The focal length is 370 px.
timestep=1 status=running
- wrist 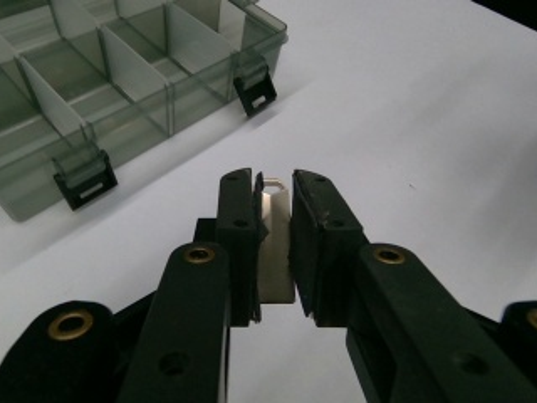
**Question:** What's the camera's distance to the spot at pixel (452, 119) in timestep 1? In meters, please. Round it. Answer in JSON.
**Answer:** {"value_m": 0.28}

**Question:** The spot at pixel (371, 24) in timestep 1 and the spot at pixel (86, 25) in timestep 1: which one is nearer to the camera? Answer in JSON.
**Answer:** {"value": "spot at pixel (86, 25) in timestep 1"}

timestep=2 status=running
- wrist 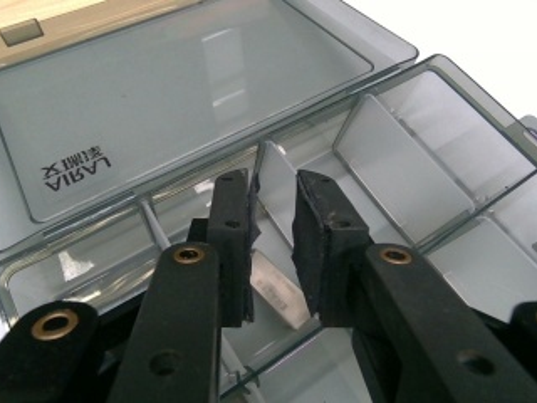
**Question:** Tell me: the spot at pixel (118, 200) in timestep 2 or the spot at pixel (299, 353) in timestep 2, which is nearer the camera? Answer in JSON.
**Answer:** {"value": "spot at pixel (118, 200) in timestep 2"}

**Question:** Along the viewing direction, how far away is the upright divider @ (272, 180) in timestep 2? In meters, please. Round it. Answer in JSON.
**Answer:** {"value_m": 0.14}

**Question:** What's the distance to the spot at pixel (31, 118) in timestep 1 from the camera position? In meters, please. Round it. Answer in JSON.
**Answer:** {"value_m": 0.21}

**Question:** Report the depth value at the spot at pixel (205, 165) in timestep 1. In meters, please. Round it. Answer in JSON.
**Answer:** {"value_m": 0.22}

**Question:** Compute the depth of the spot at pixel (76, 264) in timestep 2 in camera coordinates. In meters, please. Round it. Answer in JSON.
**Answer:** {"value_m": 0.14}

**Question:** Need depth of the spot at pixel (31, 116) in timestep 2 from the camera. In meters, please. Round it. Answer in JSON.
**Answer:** {"value_m": 0.16}

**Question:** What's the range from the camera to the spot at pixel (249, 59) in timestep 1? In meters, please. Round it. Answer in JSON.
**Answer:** {"value_m": 0.22}

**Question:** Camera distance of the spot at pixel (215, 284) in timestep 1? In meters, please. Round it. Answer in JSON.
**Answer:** {"value_m": 0.07}

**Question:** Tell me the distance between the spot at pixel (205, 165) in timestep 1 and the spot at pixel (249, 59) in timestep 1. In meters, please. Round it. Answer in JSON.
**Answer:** {"value_m": 0.07}

